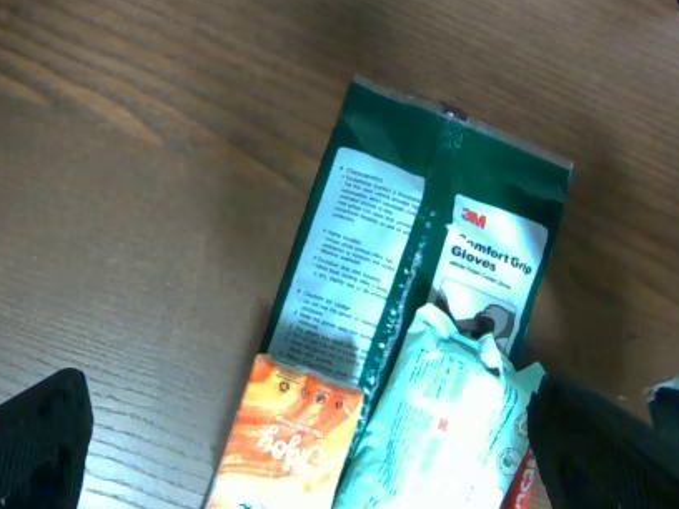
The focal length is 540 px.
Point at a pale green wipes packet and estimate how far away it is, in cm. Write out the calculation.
Pixel: (445, 439)
Endpoints: (377, 403), (518, 464)
Size in the image = √((518 − 377)² + (464 − 403)²) = 154 px
Real size ≈ 7.3 cm
Distance = focal length × real size / size in the image = 540 × 7.3 / 154 = 25.6 cm
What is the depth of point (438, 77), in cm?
31.2
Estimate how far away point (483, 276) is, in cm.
28.7
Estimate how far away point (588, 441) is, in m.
0.08
